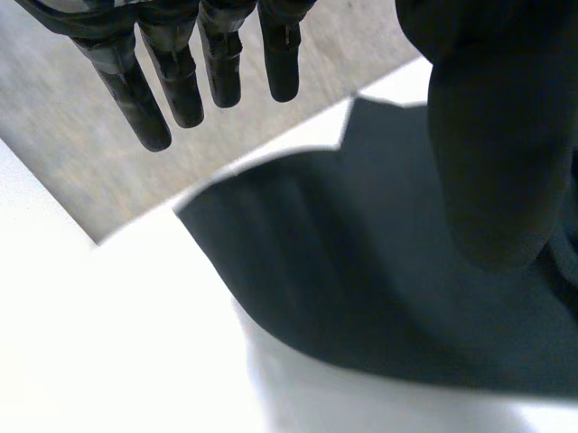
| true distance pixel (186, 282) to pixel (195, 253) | 5.7 cm |
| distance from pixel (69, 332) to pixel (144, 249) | 15.2 cm |
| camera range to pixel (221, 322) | 27.5 cm |
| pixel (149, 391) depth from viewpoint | 24.7 cm |
